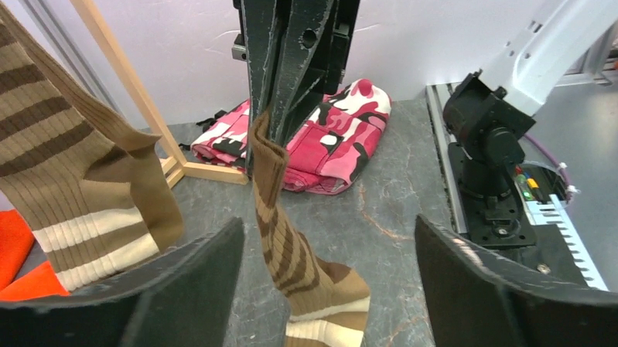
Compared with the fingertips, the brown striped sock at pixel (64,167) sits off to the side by 21.0 cm to the left.
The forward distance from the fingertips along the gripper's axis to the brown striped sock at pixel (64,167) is 9.6 cm.
